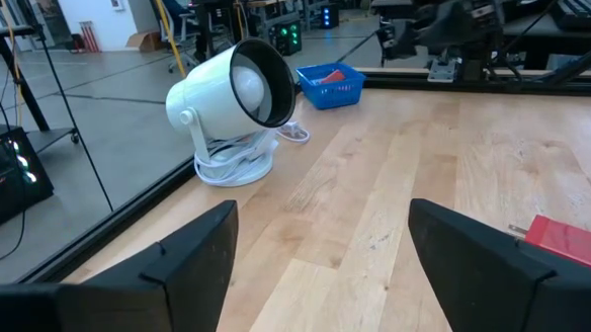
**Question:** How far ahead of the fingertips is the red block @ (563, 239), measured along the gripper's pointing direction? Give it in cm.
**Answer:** 14 cm

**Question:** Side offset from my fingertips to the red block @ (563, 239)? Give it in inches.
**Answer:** 9 in to the right

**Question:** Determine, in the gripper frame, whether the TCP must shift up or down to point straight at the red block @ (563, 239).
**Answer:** down

